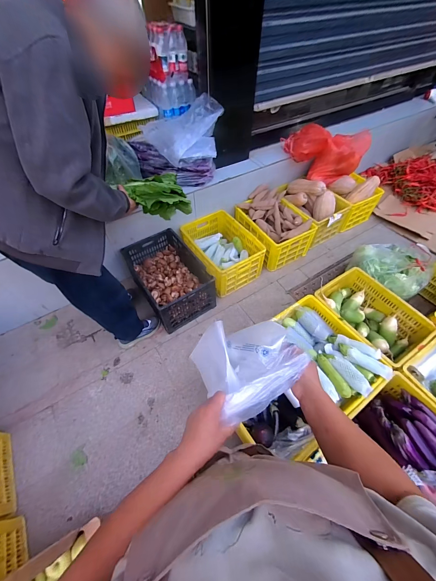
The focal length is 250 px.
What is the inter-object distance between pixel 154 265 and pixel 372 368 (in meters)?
1.39

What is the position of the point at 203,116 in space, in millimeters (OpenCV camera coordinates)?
(-85, -1004, 1430)

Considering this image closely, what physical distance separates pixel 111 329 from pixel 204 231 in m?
0.97

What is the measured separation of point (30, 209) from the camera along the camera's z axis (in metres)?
0.70

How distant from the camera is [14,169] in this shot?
63.7 cm

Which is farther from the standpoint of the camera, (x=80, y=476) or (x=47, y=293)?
(x=47, y=293)

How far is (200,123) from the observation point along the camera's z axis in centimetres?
143.0

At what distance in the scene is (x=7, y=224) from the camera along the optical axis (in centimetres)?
71.0

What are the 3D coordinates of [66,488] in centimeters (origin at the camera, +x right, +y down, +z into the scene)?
(-68.7, 89.9, 112.6)

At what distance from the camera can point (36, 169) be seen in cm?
63.1

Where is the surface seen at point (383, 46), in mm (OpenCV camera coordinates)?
(1137, -1686, 1708)

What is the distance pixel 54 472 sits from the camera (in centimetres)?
115.5

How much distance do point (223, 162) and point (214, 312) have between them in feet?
3.55

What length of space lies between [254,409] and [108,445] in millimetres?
1135

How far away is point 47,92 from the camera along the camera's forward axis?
1.784 feet

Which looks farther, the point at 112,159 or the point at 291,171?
the point at 291,171

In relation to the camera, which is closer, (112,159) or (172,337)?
(112,159)

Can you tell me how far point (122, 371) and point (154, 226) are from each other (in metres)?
0.91

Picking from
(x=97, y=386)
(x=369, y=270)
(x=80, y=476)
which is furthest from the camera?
(x=369, y=270)

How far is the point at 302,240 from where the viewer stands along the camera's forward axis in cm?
174.6

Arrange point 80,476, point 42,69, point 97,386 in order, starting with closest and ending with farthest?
point 42,69
point 80,476
point 97,386

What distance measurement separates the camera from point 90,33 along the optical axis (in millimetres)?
589

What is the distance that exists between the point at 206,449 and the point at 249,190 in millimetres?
1778
